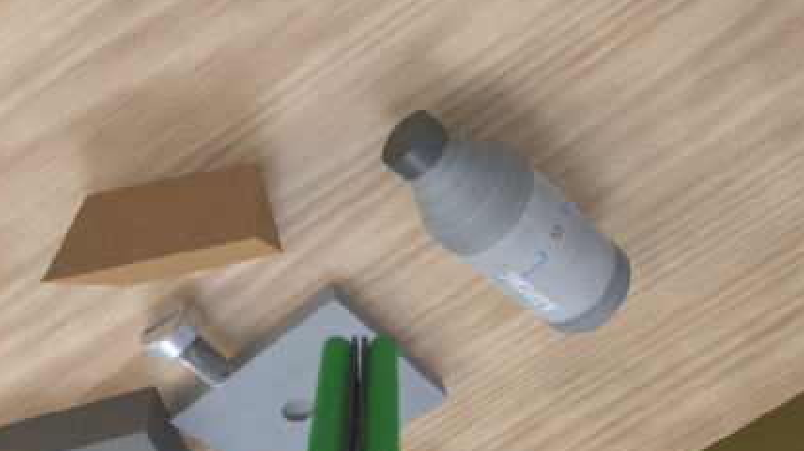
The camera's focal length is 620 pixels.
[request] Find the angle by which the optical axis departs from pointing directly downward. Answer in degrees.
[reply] 33
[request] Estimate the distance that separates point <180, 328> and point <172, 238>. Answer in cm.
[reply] 7.7
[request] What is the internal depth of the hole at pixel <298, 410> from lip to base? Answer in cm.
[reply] 0.6
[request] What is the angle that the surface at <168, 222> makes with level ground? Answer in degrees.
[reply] 90
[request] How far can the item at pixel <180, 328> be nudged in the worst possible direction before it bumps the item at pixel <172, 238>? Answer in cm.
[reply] 1.3
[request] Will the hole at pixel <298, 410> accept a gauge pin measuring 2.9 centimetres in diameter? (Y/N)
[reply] N
